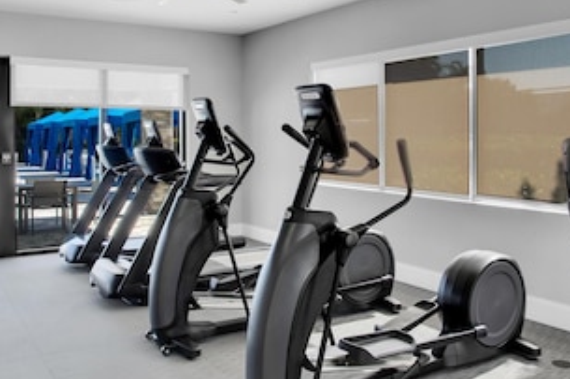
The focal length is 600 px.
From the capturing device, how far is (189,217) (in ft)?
13.9

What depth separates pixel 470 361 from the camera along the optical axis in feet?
12.6

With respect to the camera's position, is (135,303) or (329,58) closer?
(135,303)

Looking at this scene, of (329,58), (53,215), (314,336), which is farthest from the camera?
(53,215)

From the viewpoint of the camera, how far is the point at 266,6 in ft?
21.7

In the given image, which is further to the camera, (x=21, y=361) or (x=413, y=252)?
(x=413, y=252)

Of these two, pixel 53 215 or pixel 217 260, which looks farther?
pixel 53 215

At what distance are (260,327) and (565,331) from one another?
8.90ft

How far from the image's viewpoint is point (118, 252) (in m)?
5.97

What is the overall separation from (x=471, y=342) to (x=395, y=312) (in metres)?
1.27

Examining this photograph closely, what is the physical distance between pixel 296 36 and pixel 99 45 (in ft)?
8.12

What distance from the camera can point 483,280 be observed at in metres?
3.81

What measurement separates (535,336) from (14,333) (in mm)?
3811

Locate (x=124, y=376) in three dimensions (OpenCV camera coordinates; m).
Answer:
(-0.97, 1.12, 3.79)

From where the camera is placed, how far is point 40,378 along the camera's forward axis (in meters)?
3.76

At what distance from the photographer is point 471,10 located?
17.0ft

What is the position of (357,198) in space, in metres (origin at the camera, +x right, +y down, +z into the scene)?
(0.82, 0.09, 6.78)

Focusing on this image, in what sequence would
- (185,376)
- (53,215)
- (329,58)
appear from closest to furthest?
1. (185,376)
2. (329,58)
3. (53,215)

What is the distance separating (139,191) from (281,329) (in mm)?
3444

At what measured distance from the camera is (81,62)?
7.36 meters

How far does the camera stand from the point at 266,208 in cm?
828

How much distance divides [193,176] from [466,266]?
197 cm

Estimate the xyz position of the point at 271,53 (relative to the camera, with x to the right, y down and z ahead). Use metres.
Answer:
(-0.17, -1.84, 7.91)
